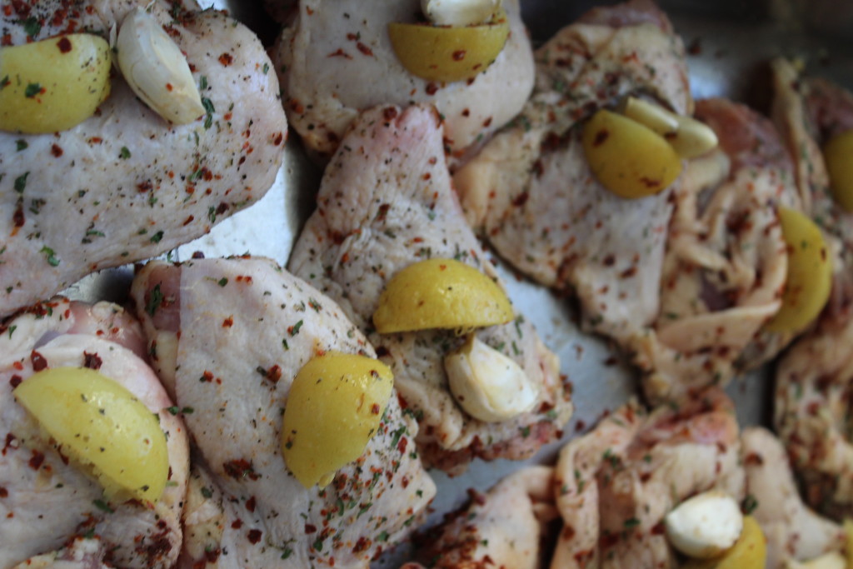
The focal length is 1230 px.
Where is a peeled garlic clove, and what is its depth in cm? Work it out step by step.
Position in the image: (157, 68)
Opposite edges: (126, 16), (189, 122)
Apparent size = sqrt((189 - 126)^2 + (122 - 16)^2) = 123 px
Physical size ≈ 3.8 cm
Depth = focal length * physical size / apparent size = 1230 * 3.8 / 123 = 38.0 cm
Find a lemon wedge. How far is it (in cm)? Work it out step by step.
Position in the image: (101, 429)
Opposite edges: (34, 375), (166, 482)
Apparent size = sqrt((166 - 34)^2 + (482 - 375)^2) = 170 px
Physical size ≈ 5.0 cm
Depth = focal length * physical size / apparent size = 1230 * 5.0 / 170 = 36.2 cm
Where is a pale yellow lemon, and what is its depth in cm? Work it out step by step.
Position in the image: (332, 413)
Opposite edges: (296, 477), (365, 356)
Apparent size = sqrt((365 - 296)^2 + (477 - 356)^2) = 139 px
Physical size ≈ 4.4 cm
Depth = focal length * physical size / apparent size = 1230 * 4.4 / 139 = 38.9 cm
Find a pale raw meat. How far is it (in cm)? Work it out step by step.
Position in the image: (401, 232)
Opposite edges: (348, 135), (506, 457)
Apparent size = sqrt((506 - 348)^2 + (457 - 135)^2) = 359 px
Physical size ≈ 13.4 cm
Depth = focal length * physical size / apparent size = 1230 * 13.4 / 359 = 45.9 cm
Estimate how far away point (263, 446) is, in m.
0.399
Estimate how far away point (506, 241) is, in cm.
53.5
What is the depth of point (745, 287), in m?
0.565
